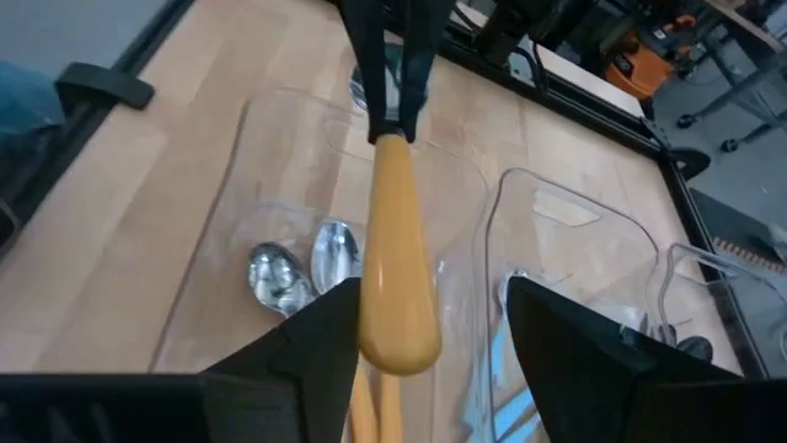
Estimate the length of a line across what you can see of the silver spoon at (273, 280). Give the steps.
Physical size ≈ 3.9 cm
Opposite edges: (253, 294), (299, 263)
Size in pixels = √((299 - 253)² + (294 - 263)²) = 55 px
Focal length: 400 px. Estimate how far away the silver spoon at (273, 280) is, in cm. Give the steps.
Distance = focal length × physical size / size in pixels = 400 × 3.9 / 55 = 28.4 cm
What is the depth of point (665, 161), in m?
0.660
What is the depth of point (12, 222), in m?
0.225
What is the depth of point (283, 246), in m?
0.307
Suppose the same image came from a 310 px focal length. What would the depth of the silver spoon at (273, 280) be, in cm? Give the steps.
Distance = focal length × physical size / size in pixels = 310 × 3.9 / 55 = 22.0 cm
